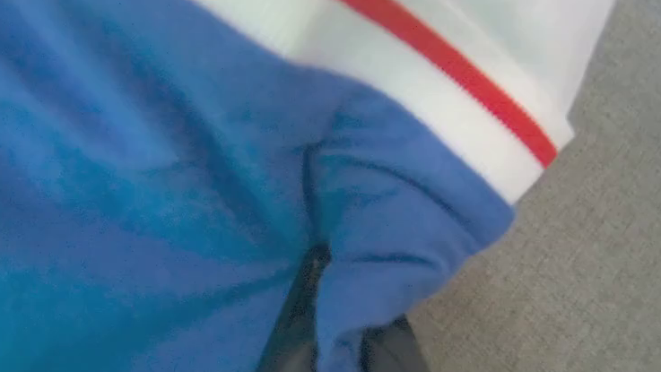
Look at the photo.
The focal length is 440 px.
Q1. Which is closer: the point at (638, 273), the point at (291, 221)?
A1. point at (291, 221)

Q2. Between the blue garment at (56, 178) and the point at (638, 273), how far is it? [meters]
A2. 0.161

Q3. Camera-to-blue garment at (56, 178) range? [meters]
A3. 0.101

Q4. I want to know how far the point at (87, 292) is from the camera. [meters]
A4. 0.096

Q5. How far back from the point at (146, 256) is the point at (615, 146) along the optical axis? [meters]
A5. 0.040

